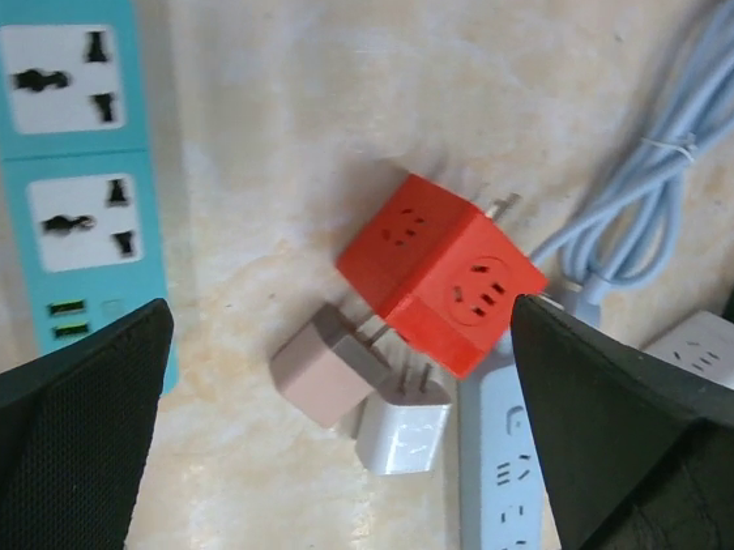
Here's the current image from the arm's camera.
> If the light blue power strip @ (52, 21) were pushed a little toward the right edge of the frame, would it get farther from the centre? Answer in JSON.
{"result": "no"}
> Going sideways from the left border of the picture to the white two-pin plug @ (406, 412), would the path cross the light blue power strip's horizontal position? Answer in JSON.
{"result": "yes"}
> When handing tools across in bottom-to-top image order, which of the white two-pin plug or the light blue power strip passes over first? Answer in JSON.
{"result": "the white two-pin plug"}
